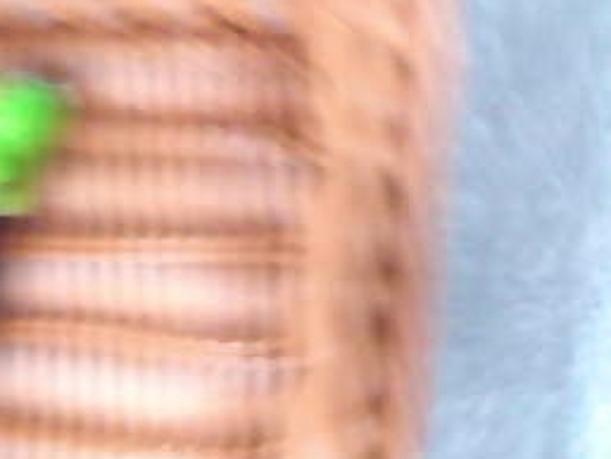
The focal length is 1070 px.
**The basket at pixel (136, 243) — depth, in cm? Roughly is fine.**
Around 24 cm.

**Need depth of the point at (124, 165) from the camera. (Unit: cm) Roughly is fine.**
Around 24 cm.

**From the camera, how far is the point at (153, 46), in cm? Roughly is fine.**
Around 24 cm.

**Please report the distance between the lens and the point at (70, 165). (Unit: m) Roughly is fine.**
Around 0.24 m.

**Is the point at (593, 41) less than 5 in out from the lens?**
Nope.

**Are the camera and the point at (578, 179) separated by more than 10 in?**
Nope.

